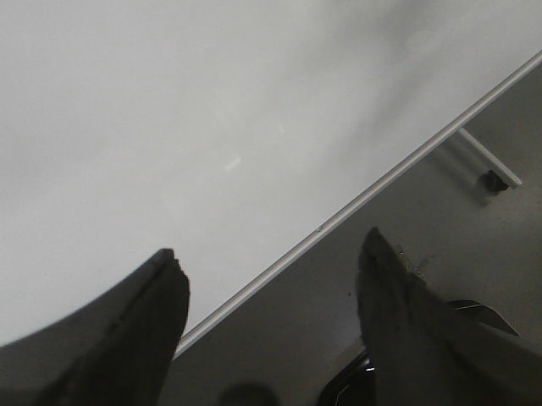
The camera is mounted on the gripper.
- the spot at (307, 367) depth value: 41.5 in
- Distance (the spot at (307, 367), the spot at (375, 255)): 41.3 in
- farther target (the spot at (307, 271), the spot at (375, 255)): The spot at (307, 271)
- the spot at (260, 351) depth value: 42.3 in
- distance camera to the spot at (349, 340): 42.5 in
